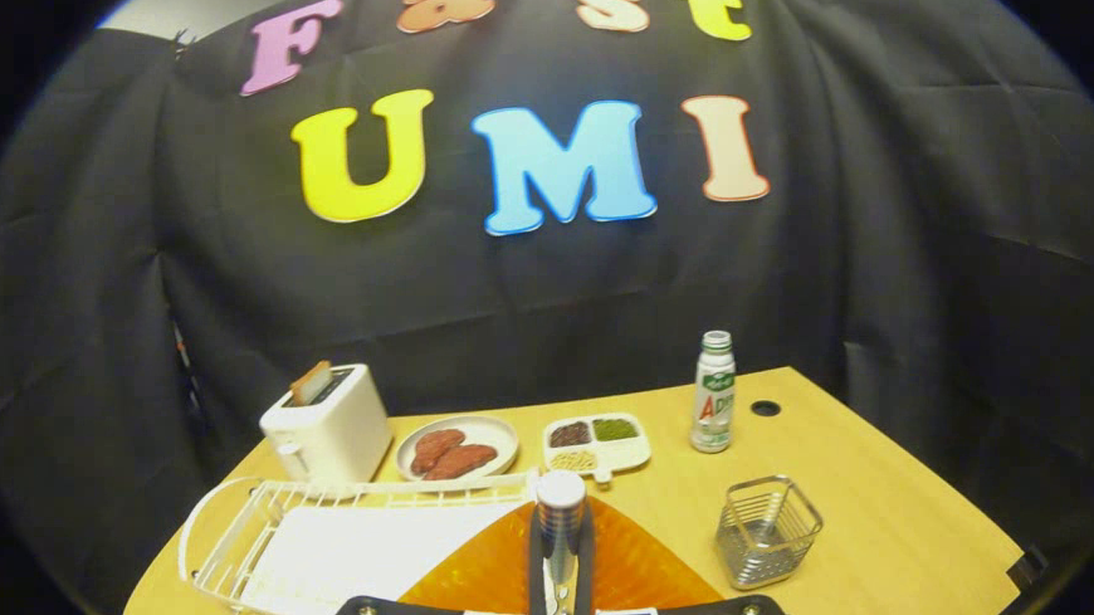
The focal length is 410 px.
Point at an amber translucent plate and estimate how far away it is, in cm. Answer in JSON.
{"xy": [633, 571], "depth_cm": 9.2}
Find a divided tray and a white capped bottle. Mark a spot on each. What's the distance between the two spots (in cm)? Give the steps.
Divided tray: at (597, 443), depth ≈ 57.8 cm
White capped bottle: at (560, 515), depth ≈ 10.6 cm
Gap across the image ≈ 12.1 cm
Depth gap = 57.8 - 10.6 = 47.2 cm
Straight-line distance = √(gap across the image² + depth gap²) = √(12.1² + 47.2²) = 48.7 cm
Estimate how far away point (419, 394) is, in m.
0.815
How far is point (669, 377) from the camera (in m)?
0.893
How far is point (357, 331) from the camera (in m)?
0.763
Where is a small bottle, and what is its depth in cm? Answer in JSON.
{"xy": [714, 395], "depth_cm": 50.5}
